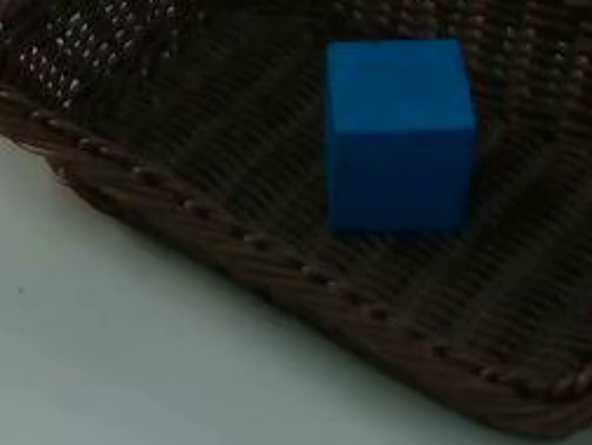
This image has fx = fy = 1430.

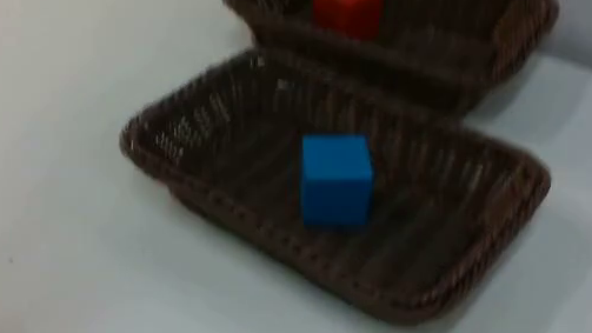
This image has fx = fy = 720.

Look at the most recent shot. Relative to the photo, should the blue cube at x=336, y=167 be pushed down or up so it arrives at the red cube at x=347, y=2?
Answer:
Up
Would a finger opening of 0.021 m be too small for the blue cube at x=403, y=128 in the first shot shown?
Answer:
Yes
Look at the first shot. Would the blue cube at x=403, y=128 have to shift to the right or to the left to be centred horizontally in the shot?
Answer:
Left
